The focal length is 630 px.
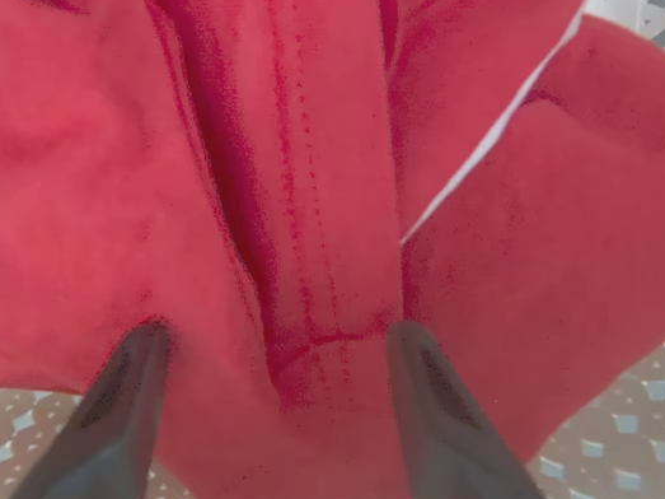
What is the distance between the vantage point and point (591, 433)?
6.73 inches

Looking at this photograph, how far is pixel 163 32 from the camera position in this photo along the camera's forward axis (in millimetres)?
102

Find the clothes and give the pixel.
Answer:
[244,119]

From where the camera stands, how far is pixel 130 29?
10.0 cm

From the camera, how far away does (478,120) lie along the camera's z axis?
12.8cm

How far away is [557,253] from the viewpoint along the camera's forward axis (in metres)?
0.132

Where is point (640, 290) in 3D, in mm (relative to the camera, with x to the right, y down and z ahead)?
(62, 9, 131)

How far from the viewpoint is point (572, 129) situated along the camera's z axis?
0.132 meters

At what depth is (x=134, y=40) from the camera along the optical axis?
100 mm

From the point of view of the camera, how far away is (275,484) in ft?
0.421

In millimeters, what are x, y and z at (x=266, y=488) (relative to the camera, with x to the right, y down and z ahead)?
(-14, 51, 128)
